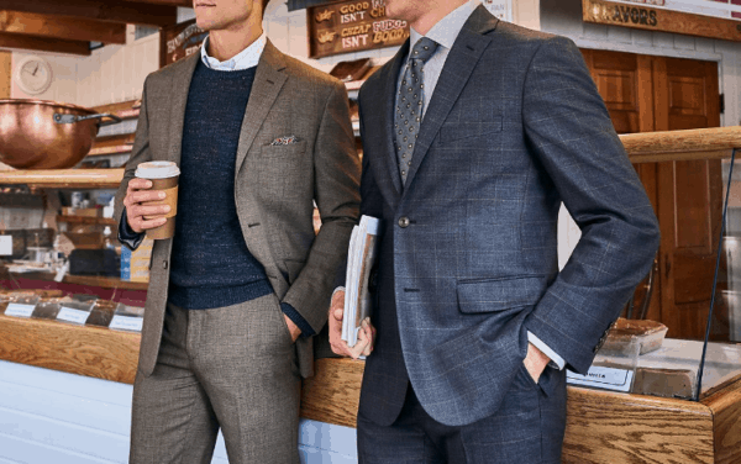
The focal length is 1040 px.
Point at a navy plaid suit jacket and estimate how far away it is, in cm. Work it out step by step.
Pixel: (497, 221)
Edge pixels: (452, 425), (537, 32)
Apparent size = √((537 − 452)² + (425 − 32)²) = 402 px
Real size ≈ 67.8 cm
Depth = focal length × real size ÷ apparent size = 1040 × 67.8 ÷ 402 = 175.4 cm
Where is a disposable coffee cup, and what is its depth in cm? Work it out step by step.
Pixel: (163, 184)
Edge pixels: (158, 162), (167, 237)
Apparent size = √((167 − 158)² + (237 − 162)²) = 76 px
Real size ≈ 15.3 cm
Depth = focal length × real size ÷ apparent size = 1040 × 15.3 ÷ 76 = 209.4 cm
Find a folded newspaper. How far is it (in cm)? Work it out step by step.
Pixel: (358, 277)
Edge pixels: (350, 346), (367, 216)
Apparent size = √((367 − 350)² + (346 − 216)²) = 131 px
Real size ≈ 23.0 cm
Depth = focal length × real size ÷ apparent size = 1040 × 23.0 ÷ 131 = 182.6 cm
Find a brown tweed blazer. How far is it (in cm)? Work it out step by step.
Pixel: (266, 184)
Edge pixels: (268, 41), (303, 374)
Apparent size = √((303 − 268)² + (374 − 41)²) = 335 px
Real size ≈ 72.1 cm
Depth = focal length × real size ÷ apparent size = 1040 × 72.1 ÷ 335 = 223.8 cm
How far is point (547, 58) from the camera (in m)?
1.745
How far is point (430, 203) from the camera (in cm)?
178.2
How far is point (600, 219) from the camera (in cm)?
170.6
